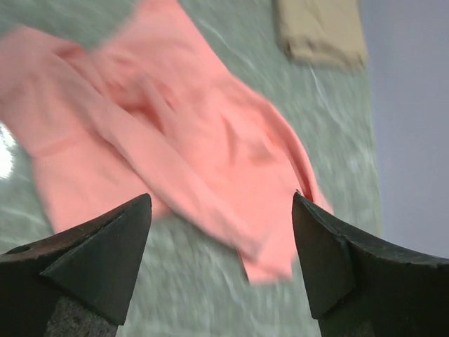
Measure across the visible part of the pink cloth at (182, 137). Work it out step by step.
Physical span ≈ 32.5 cm
Edge pixels: (44, 206), (263, 98)
Apparent span = √((263 - 44)² + (206 - 98)²) = 244 px
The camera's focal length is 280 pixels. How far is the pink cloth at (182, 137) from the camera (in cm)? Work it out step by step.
Distance from the camera = focal length × physical span / apparent span = 280 × 32.5 / 244 = 37.3 cm
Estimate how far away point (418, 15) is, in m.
0.529
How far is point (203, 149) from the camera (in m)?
0.400
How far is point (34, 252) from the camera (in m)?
0.073
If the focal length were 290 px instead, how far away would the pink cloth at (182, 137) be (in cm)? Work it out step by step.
Distance from the camera = focal length × physical span / apparent span = 290 × 32.5 / 244 = 38.6 cm
